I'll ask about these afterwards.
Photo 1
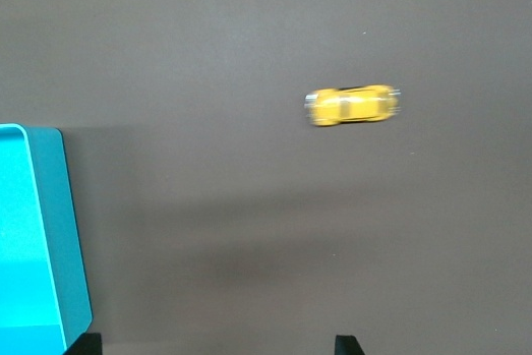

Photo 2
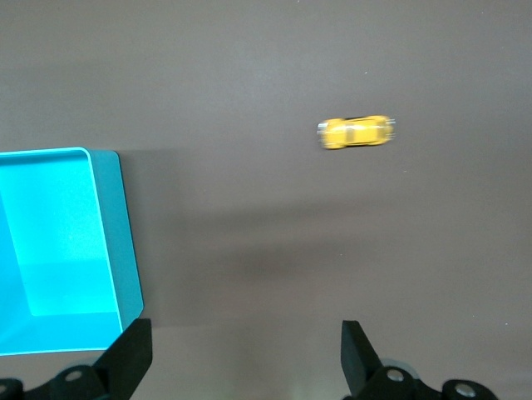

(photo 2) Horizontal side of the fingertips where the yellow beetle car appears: right
